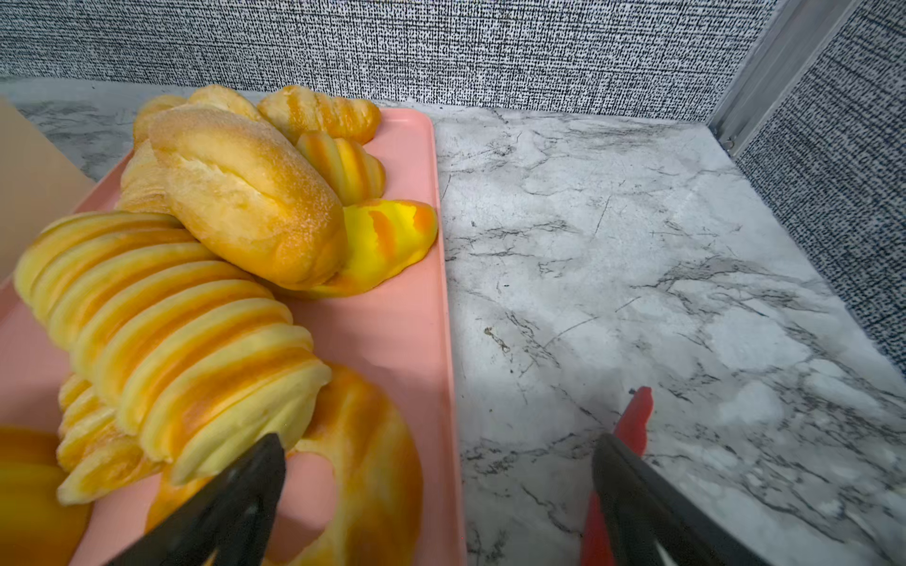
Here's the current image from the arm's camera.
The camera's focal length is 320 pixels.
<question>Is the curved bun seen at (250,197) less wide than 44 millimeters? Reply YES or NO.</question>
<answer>NO</answer>
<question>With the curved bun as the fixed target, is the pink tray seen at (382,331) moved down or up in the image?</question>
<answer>up</answer>
